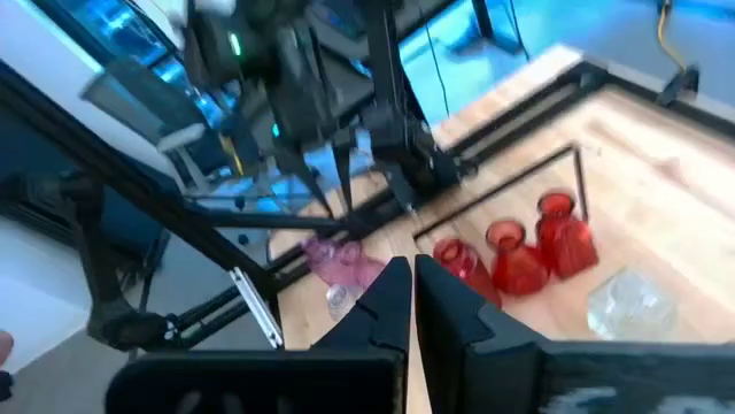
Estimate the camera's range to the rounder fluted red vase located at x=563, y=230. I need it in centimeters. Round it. 40 cm
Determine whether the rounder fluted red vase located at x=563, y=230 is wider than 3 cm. yes
